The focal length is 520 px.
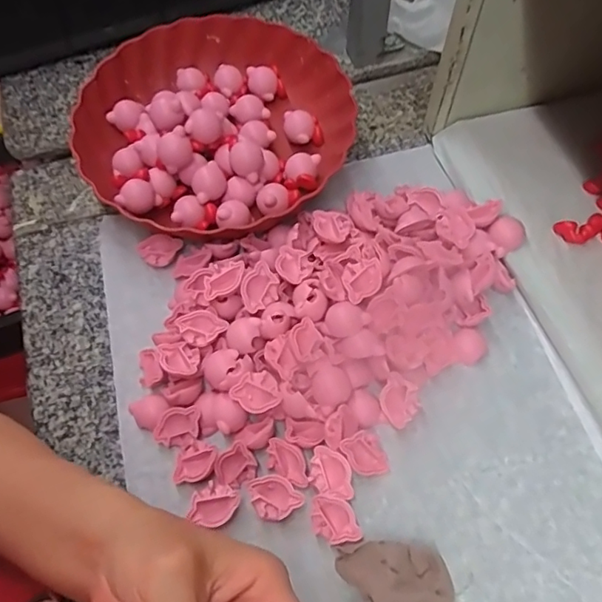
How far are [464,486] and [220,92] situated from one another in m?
0.41

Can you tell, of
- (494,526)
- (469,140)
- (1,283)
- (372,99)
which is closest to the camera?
(494,526)

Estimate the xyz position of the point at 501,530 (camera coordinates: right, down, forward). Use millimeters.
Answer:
(133, 154, 345)

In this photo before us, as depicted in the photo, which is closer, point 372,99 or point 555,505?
point 555,505

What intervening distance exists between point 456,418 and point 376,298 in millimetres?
106

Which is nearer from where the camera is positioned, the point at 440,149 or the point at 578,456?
the point at 578,456

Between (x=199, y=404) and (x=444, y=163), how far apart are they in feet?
1.02

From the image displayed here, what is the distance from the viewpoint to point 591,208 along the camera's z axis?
17.45 inches

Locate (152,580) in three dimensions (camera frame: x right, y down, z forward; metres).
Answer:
(-0.057, 0.107, 0.193)

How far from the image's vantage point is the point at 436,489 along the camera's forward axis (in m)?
0.36

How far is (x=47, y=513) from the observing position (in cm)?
25.5

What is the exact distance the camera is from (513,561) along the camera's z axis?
0.34m

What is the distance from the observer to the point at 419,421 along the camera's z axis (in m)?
0.38

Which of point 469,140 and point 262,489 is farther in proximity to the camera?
point 469,140

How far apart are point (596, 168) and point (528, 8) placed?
14.3 cm

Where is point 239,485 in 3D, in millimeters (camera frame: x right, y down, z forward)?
(-44, 129, 355)

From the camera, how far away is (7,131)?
52.3cm

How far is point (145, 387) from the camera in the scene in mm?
387

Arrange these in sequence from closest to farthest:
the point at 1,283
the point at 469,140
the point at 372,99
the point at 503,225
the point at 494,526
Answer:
the point at 494,526 → the point at 503,225 → the point at 469,140 → the point at 372,99 → the point at 1,283

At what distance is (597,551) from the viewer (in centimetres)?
34.0

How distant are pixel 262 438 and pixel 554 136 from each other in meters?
0.37

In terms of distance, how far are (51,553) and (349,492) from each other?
7.25 inches

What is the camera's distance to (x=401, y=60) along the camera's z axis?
0.57 meters
